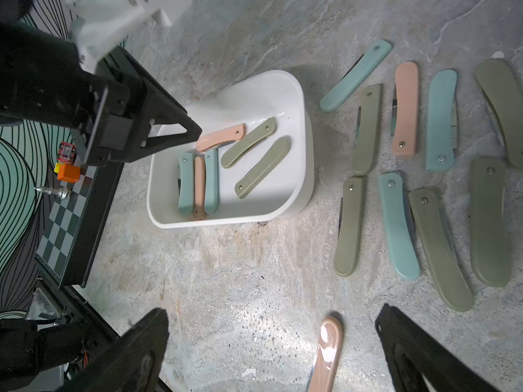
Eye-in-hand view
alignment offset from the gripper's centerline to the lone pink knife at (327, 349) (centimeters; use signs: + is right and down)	[5.9, 14.3]
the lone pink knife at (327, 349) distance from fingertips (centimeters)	17.1
